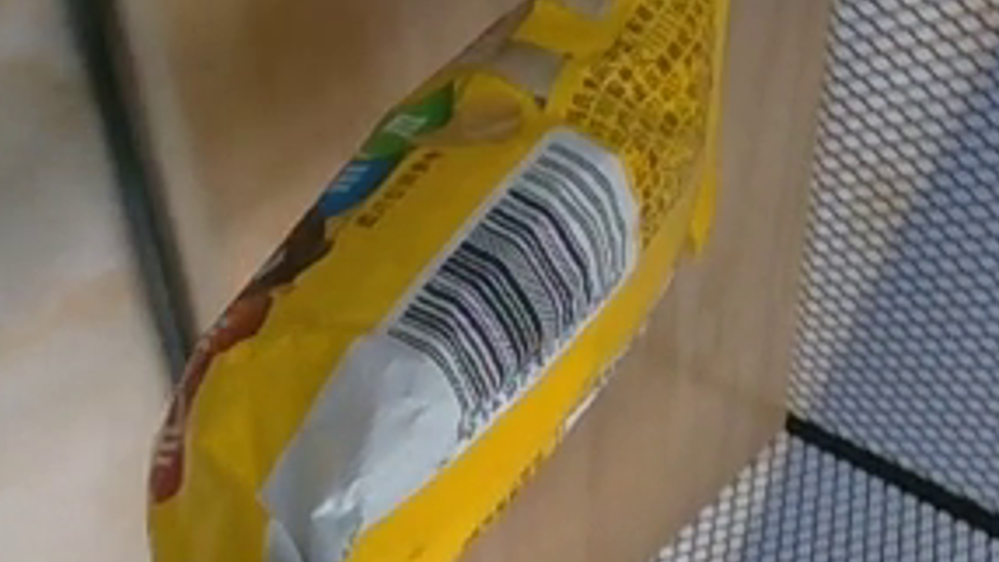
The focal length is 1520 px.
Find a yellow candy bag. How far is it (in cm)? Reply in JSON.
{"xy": [448, 298], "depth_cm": 13.8}
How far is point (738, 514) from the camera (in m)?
0.37
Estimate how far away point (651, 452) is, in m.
0.32
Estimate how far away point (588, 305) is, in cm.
15.1
